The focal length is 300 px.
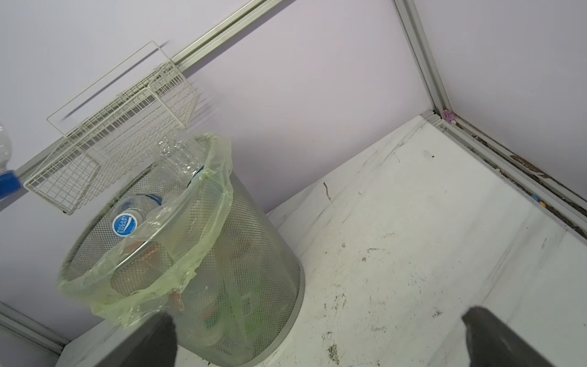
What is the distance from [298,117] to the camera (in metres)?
0.701

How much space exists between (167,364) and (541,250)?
45.0 cm

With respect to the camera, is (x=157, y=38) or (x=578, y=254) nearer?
(x=578, y=254)

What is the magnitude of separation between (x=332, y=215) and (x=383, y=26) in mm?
394

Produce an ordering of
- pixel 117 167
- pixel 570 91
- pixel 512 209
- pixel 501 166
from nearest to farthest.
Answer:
pixel 570 91 → pixel 512 209 → pixel 501 166 → pixel 117 167

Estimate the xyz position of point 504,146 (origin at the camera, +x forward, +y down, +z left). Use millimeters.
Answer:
(559, -68, -412)

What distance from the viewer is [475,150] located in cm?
56.1

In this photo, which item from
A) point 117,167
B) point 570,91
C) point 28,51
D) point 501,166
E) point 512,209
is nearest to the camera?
point 570,91

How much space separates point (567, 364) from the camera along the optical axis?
11.99 inches

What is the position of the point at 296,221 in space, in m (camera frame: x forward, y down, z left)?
(0.705, 0.077, -0.011)

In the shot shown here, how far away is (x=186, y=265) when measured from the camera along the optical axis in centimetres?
37.0

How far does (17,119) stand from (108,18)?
0.886 feet

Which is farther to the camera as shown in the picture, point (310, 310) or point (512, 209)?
point (310, 310)

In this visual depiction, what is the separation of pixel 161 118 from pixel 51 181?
280 millimetres

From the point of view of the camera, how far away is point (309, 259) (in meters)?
0.608

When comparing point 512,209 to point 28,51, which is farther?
point 28,51

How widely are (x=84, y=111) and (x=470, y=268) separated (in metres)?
0.740

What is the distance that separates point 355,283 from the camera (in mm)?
510

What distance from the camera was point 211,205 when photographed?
39.7 cm

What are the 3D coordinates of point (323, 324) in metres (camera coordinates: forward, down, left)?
(0.499, 0.203, -0.049)

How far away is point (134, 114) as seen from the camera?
64.8cm

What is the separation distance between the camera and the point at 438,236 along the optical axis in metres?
0.476

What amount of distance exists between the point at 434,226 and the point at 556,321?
188 mm
